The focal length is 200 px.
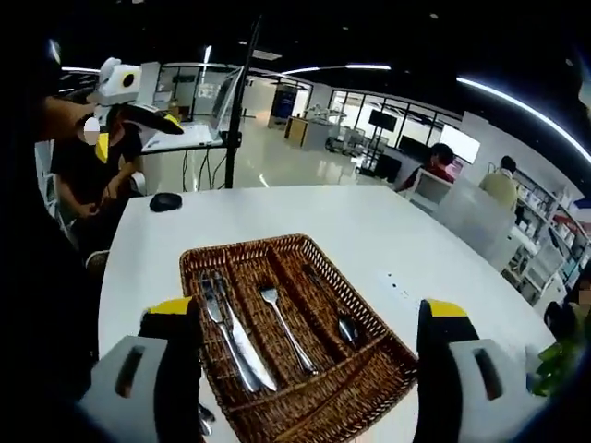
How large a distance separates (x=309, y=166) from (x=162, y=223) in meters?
3.601

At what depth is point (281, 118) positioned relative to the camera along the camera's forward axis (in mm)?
5840

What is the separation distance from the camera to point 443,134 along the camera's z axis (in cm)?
216.4

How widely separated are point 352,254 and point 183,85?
726.8 centimetres

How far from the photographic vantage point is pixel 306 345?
240 millimetres

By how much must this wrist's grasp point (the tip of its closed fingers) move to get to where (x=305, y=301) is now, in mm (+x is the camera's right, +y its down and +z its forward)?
(-14, 78, 152)

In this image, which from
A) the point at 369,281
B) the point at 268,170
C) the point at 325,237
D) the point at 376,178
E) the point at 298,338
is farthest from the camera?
the point at 376,178

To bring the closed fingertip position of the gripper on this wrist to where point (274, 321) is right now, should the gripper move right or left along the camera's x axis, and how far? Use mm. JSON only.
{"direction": "left", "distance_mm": 61}

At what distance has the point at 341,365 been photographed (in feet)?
0.607

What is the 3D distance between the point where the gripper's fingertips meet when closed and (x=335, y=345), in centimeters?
15.4

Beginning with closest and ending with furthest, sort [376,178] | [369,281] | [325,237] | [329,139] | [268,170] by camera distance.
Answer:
[369,281] < [325,237] < [268,170] < [376,178] < [329,139]

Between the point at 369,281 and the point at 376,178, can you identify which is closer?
the point at 369,281

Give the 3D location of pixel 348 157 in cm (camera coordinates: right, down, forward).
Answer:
(120.4, -167.0, 539.0)

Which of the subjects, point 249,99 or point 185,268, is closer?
point 185,268

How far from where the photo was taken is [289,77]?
5.425m

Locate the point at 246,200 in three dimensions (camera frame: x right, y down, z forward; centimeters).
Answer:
(-18.2, -4.3, 56.2)

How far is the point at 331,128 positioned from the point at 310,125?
79.3 centimetres

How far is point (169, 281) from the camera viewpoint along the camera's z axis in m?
0.268

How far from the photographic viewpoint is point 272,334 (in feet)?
0.810

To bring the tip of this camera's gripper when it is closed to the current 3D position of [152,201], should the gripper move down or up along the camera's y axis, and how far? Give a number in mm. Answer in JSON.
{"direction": "up", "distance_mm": 91}

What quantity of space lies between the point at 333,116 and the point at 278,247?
579.5 cm

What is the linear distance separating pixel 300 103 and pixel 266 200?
21.350 ft

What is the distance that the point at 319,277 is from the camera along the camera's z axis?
0.364 metres

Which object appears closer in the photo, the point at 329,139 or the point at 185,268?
the point at 185,268

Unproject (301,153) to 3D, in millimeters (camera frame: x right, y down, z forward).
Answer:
(-132, -1472, 4517)

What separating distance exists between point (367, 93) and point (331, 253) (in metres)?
6.359

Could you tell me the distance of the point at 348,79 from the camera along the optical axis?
513.6cm
